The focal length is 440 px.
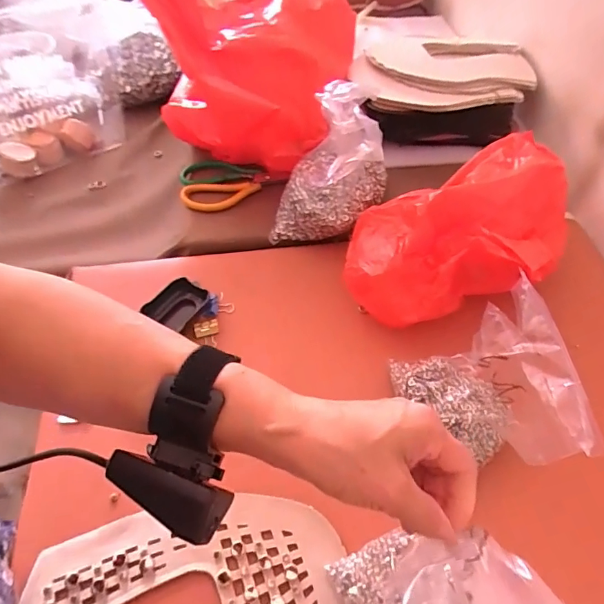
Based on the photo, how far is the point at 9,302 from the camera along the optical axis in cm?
24.6

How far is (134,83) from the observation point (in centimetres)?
92.0

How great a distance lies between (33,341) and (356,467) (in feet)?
0.597

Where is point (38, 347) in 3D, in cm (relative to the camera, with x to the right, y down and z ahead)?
(-13.8, 2.3, 24.6)

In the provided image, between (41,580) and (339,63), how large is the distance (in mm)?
749

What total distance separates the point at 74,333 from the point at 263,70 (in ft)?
1.786

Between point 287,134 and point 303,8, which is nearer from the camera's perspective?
point 287,134

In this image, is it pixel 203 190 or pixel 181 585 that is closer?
pixel 181 585

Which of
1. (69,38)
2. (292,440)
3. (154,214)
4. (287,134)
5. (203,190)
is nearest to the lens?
(292,440)

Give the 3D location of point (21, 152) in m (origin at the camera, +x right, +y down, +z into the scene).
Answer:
(-0.469, -0.254, 0.778)

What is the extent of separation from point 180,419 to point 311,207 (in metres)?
0.364

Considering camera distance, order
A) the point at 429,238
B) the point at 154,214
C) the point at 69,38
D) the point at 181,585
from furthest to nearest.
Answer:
the point at 69,38, the point at 154,214, the point at 429,238, the point at 181,585

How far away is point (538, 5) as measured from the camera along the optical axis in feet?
3.300

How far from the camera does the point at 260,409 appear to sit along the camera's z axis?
0.241 metres

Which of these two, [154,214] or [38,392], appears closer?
[38,392]

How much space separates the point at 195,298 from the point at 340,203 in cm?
21.0

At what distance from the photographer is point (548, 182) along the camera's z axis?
0.498 meters

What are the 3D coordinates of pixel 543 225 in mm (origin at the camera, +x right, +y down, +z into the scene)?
(299, -95, 523)

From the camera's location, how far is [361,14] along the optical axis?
1057mm

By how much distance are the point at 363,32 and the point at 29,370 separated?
3.579 feet

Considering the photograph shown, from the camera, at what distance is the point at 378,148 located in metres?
0.479

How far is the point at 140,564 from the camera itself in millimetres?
385

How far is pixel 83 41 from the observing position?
0.944 metres
